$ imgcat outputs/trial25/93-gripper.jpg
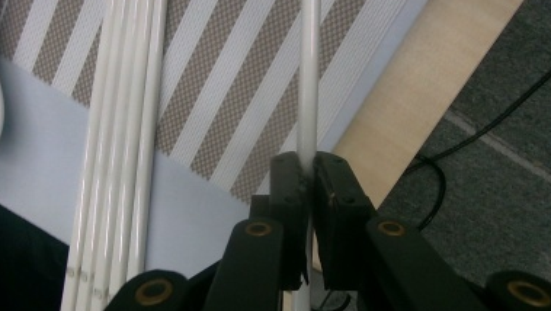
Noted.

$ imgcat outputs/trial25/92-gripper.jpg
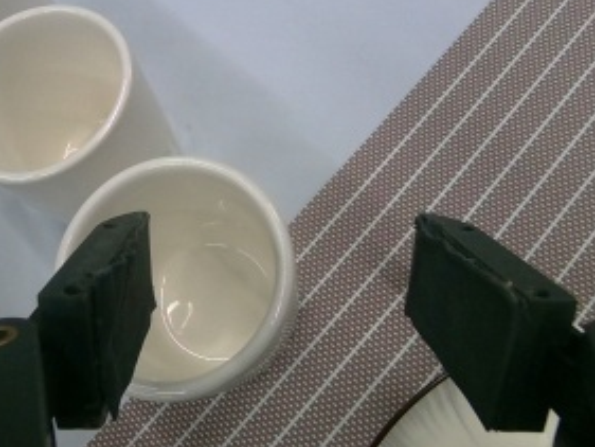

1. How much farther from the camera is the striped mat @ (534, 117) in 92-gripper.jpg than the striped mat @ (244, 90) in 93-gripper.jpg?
55 mm
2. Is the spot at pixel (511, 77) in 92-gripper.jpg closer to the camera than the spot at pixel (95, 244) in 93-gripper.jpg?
no
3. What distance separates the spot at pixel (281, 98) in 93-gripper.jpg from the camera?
146 mm
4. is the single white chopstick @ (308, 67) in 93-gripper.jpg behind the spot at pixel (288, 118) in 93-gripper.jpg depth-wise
no
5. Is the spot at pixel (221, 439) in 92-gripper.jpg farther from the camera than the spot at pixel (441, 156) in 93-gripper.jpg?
no
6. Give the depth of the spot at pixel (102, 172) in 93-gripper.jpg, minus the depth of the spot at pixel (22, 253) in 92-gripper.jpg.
-30 mm
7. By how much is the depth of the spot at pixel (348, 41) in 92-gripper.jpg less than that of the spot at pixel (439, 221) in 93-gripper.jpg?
599 mm
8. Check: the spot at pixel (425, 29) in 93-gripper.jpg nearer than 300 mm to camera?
yes
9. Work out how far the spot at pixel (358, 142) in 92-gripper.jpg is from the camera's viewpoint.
200 mm
